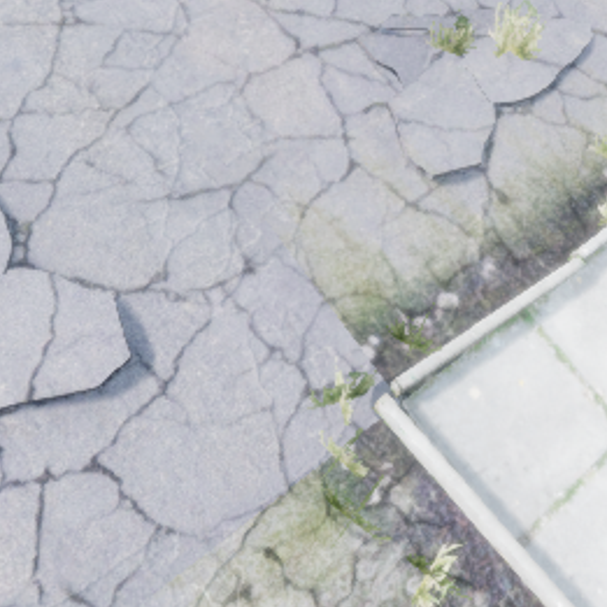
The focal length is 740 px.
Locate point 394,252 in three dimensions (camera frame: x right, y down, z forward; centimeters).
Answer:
(60, -34, 479)

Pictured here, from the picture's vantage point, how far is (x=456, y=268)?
4771 millimetres

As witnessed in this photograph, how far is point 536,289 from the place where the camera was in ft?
15.0

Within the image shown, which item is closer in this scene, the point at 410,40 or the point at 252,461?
the point at 252,461

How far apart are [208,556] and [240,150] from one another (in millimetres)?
2385

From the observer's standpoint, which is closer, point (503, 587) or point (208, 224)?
point (503, 587)

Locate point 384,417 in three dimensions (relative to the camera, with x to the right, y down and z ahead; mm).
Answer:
(489, 617, 4360)

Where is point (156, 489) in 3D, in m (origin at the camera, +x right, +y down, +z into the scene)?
(-0.68, 0.90, 4.27)

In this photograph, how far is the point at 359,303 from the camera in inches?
183

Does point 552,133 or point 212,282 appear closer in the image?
point 212,282

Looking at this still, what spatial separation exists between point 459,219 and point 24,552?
2933 mm

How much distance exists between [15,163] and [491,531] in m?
3.49

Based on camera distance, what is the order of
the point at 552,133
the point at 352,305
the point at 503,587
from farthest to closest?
the point at 552,133, the point at 352,305, the point at 503,587

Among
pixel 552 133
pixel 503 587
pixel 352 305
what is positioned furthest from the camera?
pixel 552 133

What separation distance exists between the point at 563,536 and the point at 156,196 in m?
3.12

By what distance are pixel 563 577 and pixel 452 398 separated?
112 centimetres

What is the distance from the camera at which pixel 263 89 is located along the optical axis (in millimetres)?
5174

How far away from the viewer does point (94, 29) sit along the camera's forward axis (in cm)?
527

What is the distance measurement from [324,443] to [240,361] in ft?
2.19

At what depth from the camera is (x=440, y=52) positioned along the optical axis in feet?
17.7

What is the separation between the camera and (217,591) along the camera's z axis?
4119 mm

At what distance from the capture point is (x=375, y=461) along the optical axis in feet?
14.3

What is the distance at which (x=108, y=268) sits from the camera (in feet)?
15.3
